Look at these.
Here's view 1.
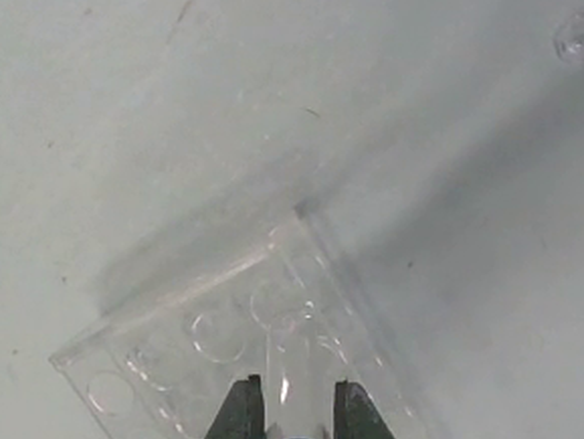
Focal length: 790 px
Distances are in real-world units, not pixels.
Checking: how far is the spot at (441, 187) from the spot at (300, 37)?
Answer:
5.7 centimeters.
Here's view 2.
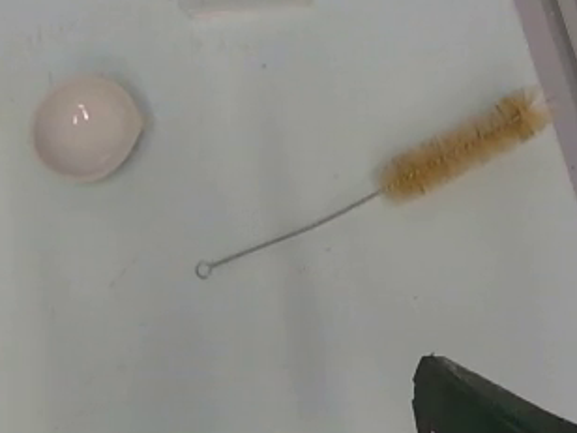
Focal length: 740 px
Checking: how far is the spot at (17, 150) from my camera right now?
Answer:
44.3 centimeters.
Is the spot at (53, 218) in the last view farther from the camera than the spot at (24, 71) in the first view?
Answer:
Yes.
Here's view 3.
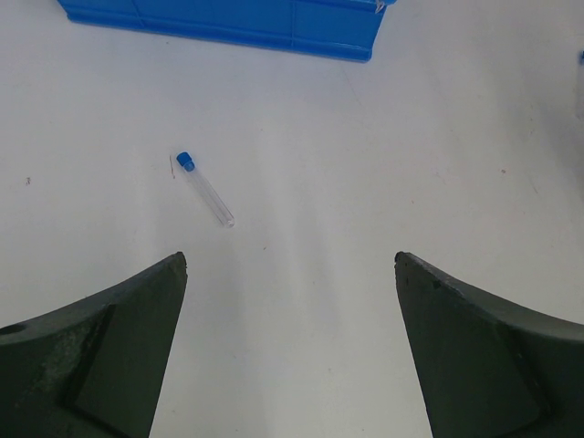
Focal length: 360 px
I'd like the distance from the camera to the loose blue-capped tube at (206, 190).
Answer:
34.7 centimeters.
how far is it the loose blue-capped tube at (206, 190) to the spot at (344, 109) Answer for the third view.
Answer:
16.6 centimeters.
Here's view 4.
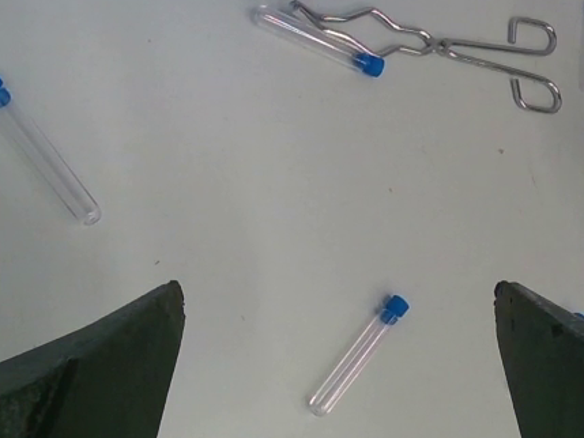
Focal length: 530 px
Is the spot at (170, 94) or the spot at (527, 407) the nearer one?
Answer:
The spot at (527, 407).
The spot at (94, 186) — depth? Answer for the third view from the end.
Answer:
43.2 centimeters.
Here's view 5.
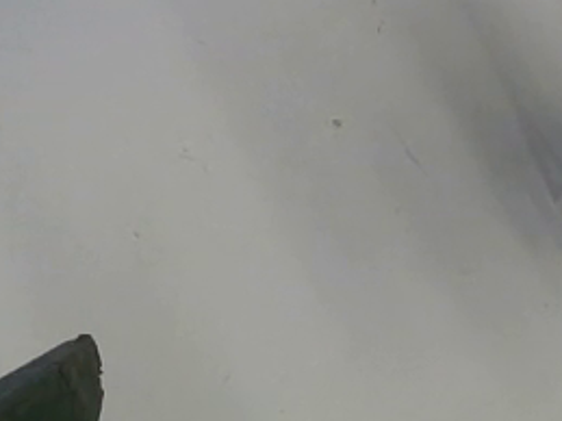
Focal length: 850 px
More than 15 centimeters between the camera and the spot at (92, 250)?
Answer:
Yes.
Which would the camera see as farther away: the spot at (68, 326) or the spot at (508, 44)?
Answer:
The spot at (508, 44).
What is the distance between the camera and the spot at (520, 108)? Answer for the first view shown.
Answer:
21.8 centimeters.
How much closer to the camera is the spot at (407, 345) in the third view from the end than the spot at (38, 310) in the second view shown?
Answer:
9.4 centimeters.
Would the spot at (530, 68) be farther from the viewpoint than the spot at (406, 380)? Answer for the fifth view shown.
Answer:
Yes.
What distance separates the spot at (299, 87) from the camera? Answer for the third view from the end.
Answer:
37.8 centimeters.
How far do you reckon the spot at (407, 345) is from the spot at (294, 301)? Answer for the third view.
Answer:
10.9 centimeters.
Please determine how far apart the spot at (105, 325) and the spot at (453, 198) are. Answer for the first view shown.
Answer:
11.7 centimeters.
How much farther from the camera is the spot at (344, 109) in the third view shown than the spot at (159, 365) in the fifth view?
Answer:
5.9 centimeters.
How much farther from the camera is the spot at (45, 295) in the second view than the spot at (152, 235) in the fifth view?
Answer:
8.4 centimeters.
